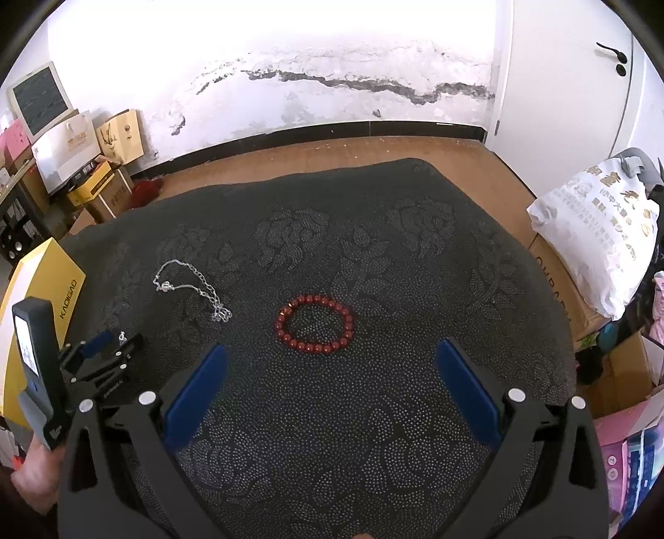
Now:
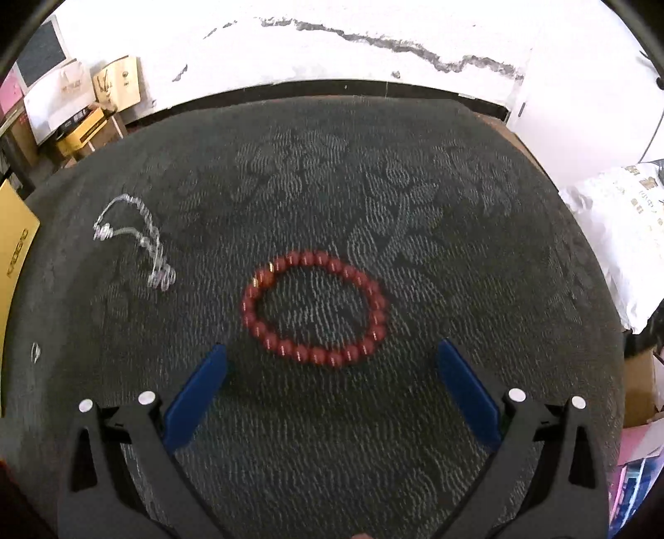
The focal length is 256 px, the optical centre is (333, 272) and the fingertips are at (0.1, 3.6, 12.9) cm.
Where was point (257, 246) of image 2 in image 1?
[280, 293]
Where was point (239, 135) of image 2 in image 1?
[254, 212]
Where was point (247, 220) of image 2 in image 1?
[271, 278]
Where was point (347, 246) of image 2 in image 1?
[331, 289]
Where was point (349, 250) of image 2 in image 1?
[332, 292]
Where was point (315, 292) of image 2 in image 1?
[315, 317]
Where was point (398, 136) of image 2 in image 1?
[364, 205]
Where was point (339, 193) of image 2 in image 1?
[325, 256]
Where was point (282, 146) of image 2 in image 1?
[286, 224]
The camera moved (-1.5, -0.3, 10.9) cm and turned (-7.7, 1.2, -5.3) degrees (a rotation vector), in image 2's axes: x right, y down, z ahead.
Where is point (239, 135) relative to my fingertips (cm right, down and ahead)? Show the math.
Same point in image 1: (254, 212)
Lens distortion: too large to triangulate
Depth by eye: about 20.5 cm
Right of the camera: about -9.0 cm
Down from the camera: about -12.9 cm
Offset = (right, down, depth) - fingertips = (-9.0, -12.9, 20.5) - (0.1, 3.6, 12.9) = (-9.1, -16.5, 7.6) cm
If I closed now, would that point be between the fingertips? no
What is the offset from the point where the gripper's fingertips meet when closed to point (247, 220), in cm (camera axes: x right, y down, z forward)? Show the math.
Same point in image 1: (271, 278)
Lens distortion: too large to triangulate
Depth by eye: about 15.1 cm
Right of the camera: about -5.4 cm
Down from the camera: about -3.2 cm
Offset = (right, down, depth) - fingertips = (-5.4, -3.2, 15.1) - (0.1, 3.6, 12.9) = (-5.5, -6.8, 2.2) cm
If I closed now, would that point be between the fingertips? no
